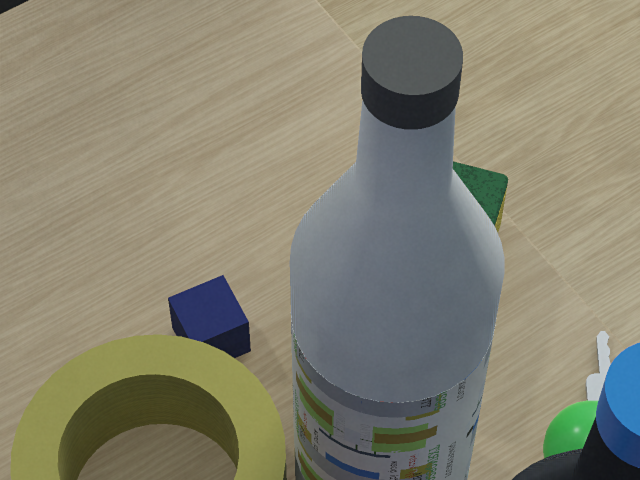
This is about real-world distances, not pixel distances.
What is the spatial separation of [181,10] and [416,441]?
0.348 meters

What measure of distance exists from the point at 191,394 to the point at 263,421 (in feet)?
0.128

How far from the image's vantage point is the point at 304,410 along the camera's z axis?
655 mm

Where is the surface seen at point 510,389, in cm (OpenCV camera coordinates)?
(8.8, 6.9, 77.8)

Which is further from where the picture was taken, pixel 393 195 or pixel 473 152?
pixel 473 152

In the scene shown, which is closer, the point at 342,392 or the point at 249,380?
the point at 342,392

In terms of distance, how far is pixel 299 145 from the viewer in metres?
0.852

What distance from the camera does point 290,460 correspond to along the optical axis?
2.488 feet

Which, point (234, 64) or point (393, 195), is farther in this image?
point (234, 64)

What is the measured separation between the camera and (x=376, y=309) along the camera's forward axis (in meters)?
0.567

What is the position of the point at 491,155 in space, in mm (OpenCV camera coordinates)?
(185, -91, 1819)

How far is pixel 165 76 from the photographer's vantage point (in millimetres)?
875

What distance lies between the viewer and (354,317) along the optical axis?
57.2 cm

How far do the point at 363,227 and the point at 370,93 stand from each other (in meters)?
0.064

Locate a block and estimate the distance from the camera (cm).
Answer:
(211, 317), 76.6 cm

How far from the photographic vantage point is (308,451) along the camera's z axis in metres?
0.680

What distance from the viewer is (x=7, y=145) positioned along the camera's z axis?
85.2cm
